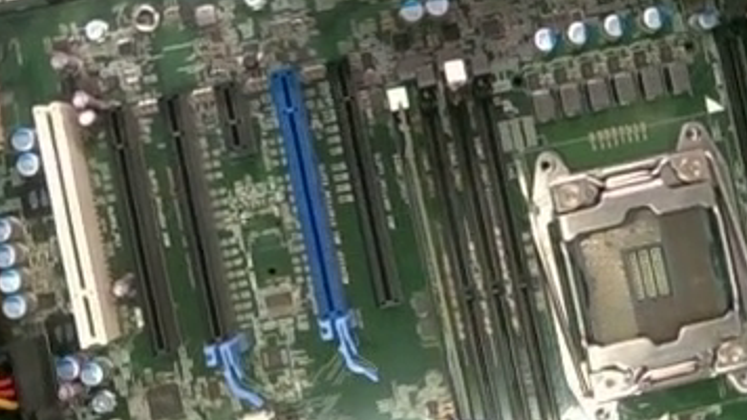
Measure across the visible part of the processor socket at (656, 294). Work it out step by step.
Real span ~ 8.4 cm
Edges: (631, 165), (675, 386)
Span in the image = sqrt((675 - 631)**2 + (386 - 165)**2) = 225 px
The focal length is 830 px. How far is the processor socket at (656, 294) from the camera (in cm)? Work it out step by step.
Depth = focal length * real span / span in the image = 830 * 8.4 / 225 = 31.0 cm
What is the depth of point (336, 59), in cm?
29.9
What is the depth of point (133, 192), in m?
0.294
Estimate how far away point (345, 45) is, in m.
0.309
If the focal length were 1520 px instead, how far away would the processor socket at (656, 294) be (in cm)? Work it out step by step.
Depth = focal length * real span / span in the image = 1520 * 8.4 / 225 = 56.7 cm
